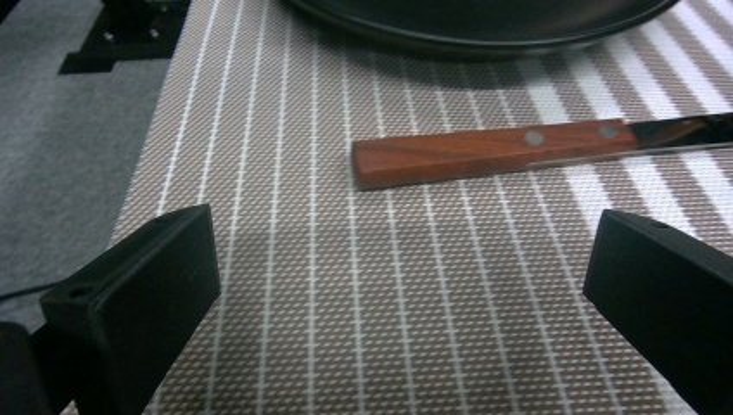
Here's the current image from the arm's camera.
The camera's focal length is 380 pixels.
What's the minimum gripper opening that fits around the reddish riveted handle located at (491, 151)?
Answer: 14 millimetres
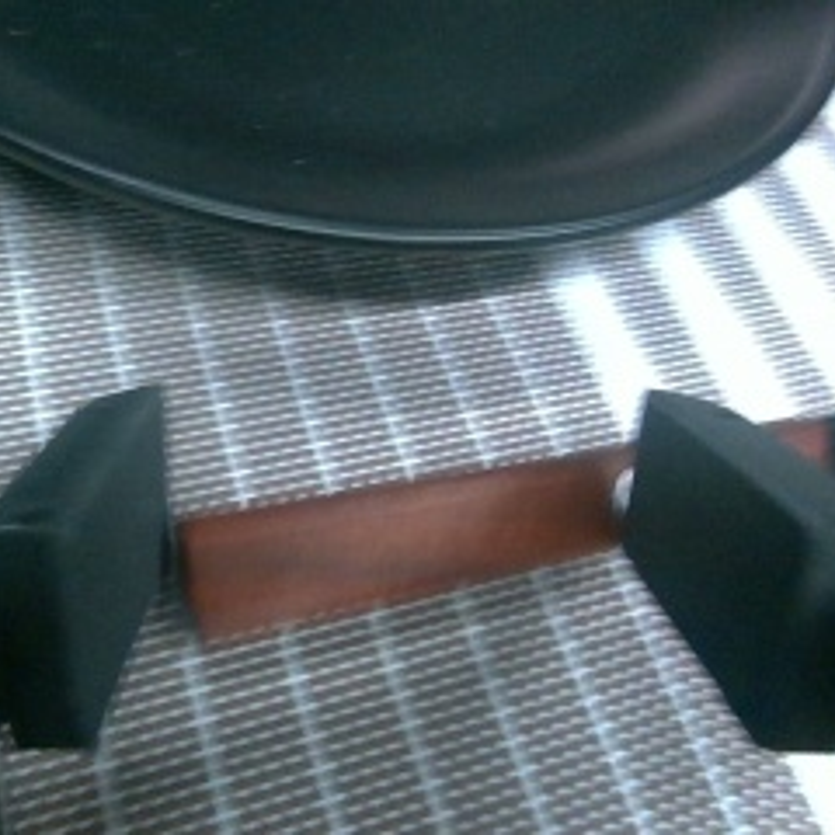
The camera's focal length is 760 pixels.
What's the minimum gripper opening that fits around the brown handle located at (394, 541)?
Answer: 15 millimetres
